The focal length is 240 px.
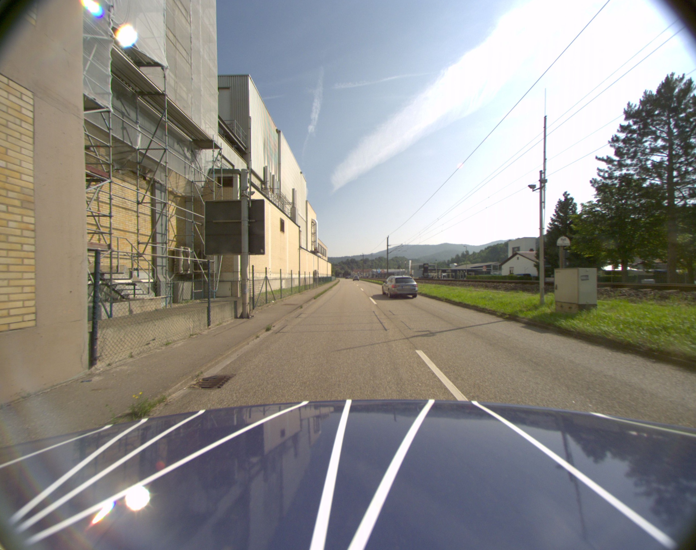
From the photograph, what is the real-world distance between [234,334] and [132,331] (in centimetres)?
258

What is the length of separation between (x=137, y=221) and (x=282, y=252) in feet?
38.8

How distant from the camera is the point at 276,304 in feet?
44.1

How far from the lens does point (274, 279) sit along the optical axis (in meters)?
19.8

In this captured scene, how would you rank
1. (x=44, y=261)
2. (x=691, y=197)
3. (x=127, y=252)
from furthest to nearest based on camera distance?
(x=691, y=197)
(x=127, y=252)
(x=44, y=261)

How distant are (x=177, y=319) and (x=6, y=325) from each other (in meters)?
2.96

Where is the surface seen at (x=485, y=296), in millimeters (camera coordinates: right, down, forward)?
(7037, 949, 12588)

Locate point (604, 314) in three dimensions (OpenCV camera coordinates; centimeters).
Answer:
(703, 102, 674)

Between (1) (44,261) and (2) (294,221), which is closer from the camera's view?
(1) (44,261)

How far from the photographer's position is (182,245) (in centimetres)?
1287

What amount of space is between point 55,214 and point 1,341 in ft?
5.49

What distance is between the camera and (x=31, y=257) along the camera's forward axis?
306cm

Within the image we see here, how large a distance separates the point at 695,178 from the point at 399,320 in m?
29.1

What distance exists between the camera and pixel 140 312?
9.12 m

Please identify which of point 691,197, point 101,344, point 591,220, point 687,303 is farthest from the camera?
point 591,220

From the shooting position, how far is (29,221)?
305 cm

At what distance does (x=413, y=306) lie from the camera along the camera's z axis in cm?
1273

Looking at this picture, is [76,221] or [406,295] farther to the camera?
[406,295]

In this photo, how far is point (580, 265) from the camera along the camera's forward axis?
1337 inches

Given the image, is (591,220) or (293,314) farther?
(591,220)

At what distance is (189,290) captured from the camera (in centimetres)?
1258

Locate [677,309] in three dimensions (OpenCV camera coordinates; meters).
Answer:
(8.60, 0.84, 6.41)

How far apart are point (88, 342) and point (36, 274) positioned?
118 cm
